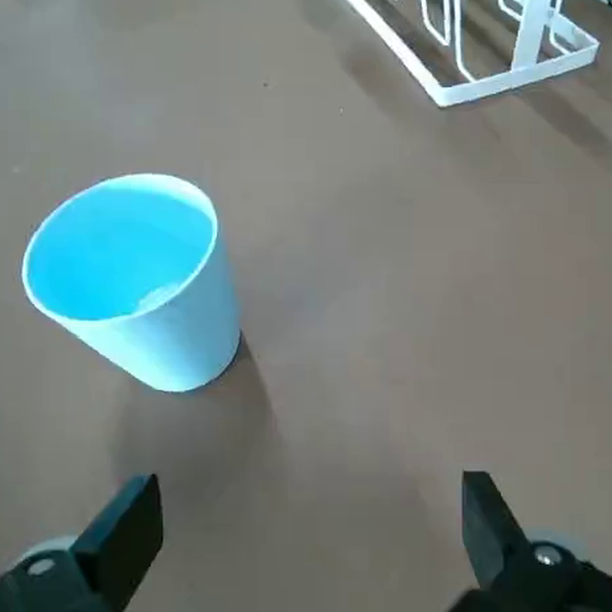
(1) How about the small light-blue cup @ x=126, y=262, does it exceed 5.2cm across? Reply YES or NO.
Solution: YES
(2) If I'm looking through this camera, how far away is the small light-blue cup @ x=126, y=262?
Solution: About 24.5cm.
